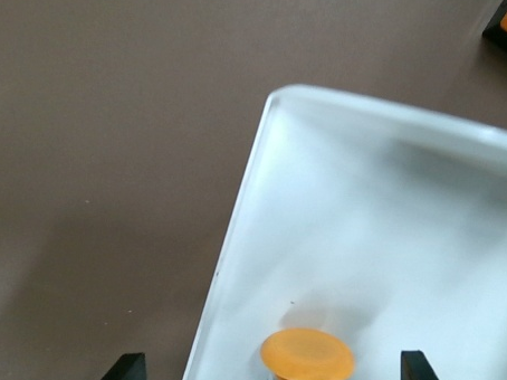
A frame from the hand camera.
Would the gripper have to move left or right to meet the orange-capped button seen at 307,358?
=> right
